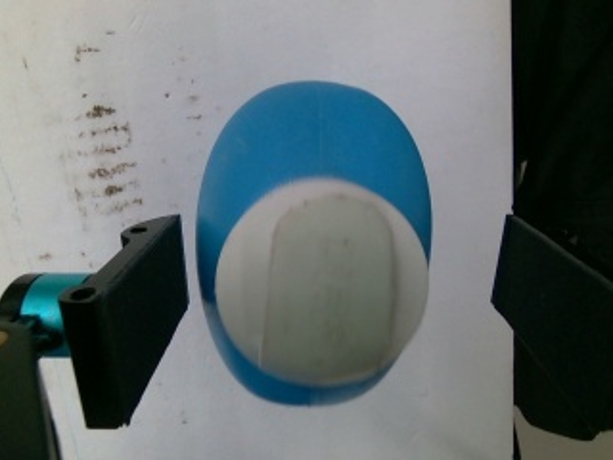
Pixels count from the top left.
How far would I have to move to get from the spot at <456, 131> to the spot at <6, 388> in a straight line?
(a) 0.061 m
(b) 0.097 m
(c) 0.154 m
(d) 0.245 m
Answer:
d
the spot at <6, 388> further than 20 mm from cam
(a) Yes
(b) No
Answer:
a
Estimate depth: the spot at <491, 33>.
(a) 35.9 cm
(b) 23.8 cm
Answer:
b
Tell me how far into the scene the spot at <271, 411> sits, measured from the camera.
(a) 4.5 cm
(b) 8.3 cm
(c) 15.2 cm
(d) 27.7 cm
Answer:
d
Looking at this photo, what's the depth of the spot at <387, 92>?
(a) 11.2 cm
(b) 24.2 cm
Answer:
b
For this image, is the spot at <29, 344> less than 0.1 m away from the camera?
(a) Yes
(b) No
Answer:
a
